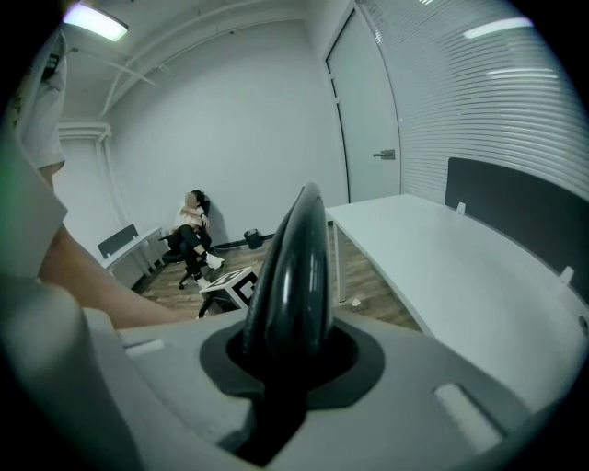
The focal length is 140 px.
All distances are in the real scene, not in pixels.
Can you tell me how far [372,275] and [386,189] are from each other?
788 mm

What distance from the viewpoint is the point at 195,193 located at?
1693 millimetres

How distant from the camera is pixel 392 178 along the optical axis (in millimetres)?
885

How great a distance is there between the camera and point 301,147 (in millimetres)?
1639

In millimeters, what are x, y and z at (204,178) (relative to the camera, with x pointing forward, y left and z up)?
(1733, 1328, 824)

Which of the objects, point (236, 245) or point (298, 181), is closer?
point (298, 181)

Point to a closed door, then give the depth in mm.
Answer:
(363, 119), 969 mm

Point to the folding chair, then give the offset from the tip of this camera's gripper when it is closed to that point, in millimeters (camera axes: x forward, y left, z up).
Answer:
(173,243), offset (1149, 1361, -47)

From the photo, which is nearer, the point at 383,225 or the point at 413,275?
the point at 413,275

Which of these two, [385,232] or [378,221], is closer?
[385,232]

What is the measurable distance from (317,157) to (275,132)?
0.643 metres

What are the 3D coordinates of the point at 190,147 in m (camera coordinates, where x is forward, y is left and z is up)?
(1.523, 1.529, 1.256)

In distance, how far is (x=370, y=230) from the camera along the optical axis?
0.476 m

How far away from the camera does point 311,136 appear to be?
157.8 centimetres

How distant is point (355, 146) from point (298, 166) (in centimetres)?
76.1

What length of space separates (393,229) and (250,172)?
1.826 meters

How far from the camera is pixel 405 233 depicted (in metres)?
0.408

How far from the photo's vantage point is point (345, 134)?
1.408m

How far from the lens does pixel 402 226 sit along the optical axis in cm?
44.8
